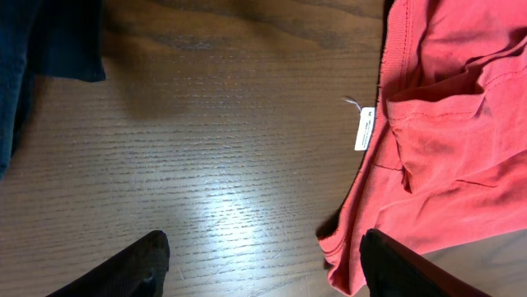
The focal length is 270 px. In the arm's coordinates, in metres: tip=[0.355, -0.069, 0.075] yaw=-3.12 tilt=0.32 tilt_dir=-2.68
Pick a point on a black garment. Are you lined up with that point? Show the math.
Black garment: at (50, 28)
Going straight down, the gripper lands at: (226, 159)
Error right in the image ≈ -0.069 m
Error up in the image ≈ 0.073 m
Image right, in the arm's axes = (cos(yaw), sin(yaw)) = (cos(-3.12), sin(-3.12)) = (-1.000, -0.022)
Image up, in the arm's axes = (-sin(yaw), cos(yaw)) = (0.022, -1.000)
Move = error right × image right + error up × image up = -0.069 × (-1.000, -0.022) + 0.073 × (0.022, -1.000) = (0.071, -0.071) m
Goal = tip + move = (0.355, -0.069) + (0.071, -0.071) = (0.426, -0.140) m
Length of the move = √(0.071² + (-0.071)²) = 0.100 m
Lined up (within 0.02 m)? 0.100 ≥ 0.02, so no
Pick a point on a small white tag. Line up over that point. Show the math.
Small white tag: at (366, 122)
Going straight down, the gripper lands at: (226, 159)
Error right in the image ≈ 0.102 m
Error up in the image ≈ 0.020 m
Image right, in the arm's axes = (cos(yaw), sin(yaw)) = (cos(-3.12), sin(-3.12)) = (-1.000, -0.022)
Image up, in the arm's axes = (-sin(yaw), cos(yaw)) = (0.022, -1.000)
Move = error right × image right + error up × image up = 0.102 × (-1.000, -0.022) + 0.020 × (0.022, -1.000) = (-0.102, -0.022) m
Goal = tip + move = (0.355, -0.069) + (-0.102, -0.022) = (0.253, -0.091) m
Length of the move = √((-0.102)² + (-0.022)²) = 0.104 m
Lined up before the move (within 0.02 m)? 0.104 ≥ 0.02, so no
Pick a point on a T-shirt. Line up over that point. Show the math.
T-shirt: at (438, 192)
Going straight down, the gripper lands at: (226, 159)
Error right in the image ≈ 0.186 m
Error up in the image ≈ -0.048 m
Image right, in the arm's axes = (cos(yaw), sin(yaw)) = (cos(-3.12), sin(-3.12)) = (-1.000, -0.022)
Image up, in the arm's axes = (-sin(yaw), cos(yaw)) = (0.022, -1.000)
Move = error right × image right + error up × image up = 0.186 × (-1.000, -0.022) + (-0.048) × (0.022, -1.000) = (-0.187, 0.044) m
Goal = tip + move = (0.355, -0.069) + (-0.187, 0.044) = (0.168, -0.025) m
Length of the move = √((-0.187)² + 0.044²) = 0.192 m
Lined up before the move (within 0.02 m)? 0.192 ≥ 0.02, so no
